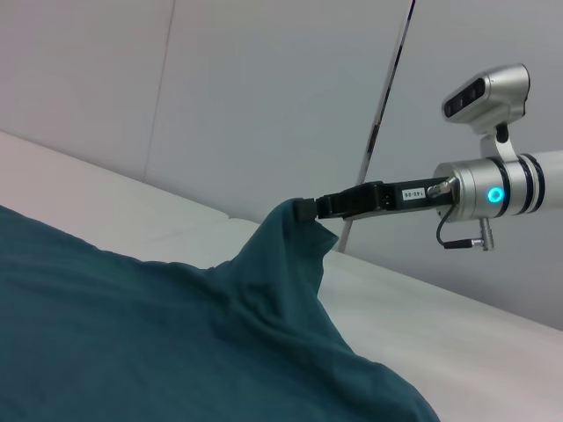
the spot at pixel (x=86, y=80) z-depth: 38 in.
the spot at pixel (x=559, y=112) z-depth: 28 in.
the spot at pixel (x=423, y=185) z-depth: 19 in.
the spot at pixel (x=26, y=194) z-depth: 29 in.
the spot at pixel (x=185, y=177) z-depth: 37 in.
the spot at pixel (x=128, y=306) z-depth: 19 in.
